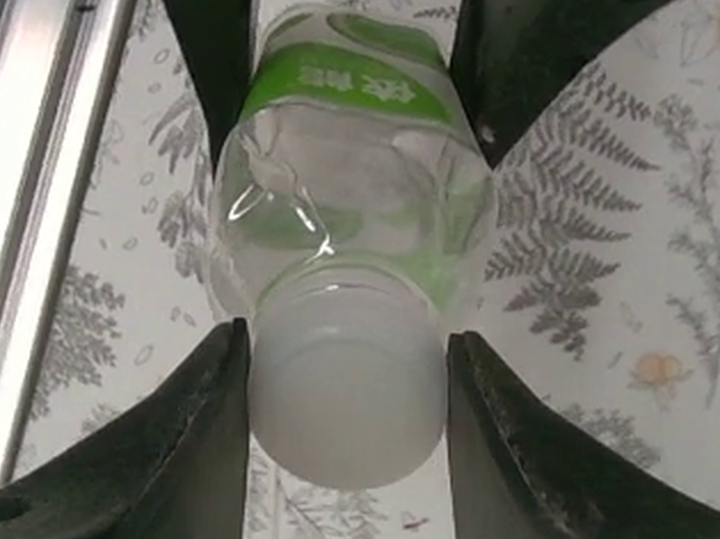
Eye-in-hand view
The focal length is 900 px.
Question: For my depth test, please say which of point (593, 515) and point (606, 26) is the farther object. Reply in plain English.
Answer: Point (606, 26) is deeper.

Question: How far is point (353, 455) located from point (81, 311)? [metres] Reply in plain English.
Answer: I'd say 0.194 m.

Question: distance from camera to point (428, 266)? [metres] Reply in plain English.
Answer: The camera is 0.176 m from point (428, 266).

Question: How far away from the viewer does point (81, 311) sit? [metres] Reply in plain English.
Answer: Close to 0.317 m.

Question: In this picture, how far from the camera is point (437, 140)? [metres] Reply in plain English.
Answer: Depth: 0.186 m.

